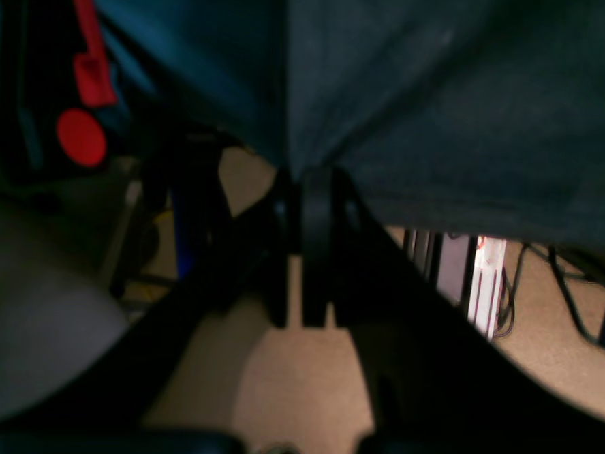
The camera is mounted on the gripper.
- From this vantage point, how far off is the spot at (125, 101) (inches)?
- 7.0 inches.
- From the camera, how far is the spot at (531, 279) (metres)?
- 0.877 metres.
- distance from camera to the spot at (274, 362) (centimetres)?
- 111.0 centimetres.
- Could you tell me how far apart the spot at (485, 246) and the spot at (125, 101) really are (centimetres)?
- 82.2 centimetres.
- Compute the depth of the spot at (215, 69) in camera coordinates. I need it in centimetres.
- 16.1 centimetres.
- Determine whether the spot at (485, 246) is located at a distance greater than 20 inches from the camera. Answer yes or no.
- Yes.
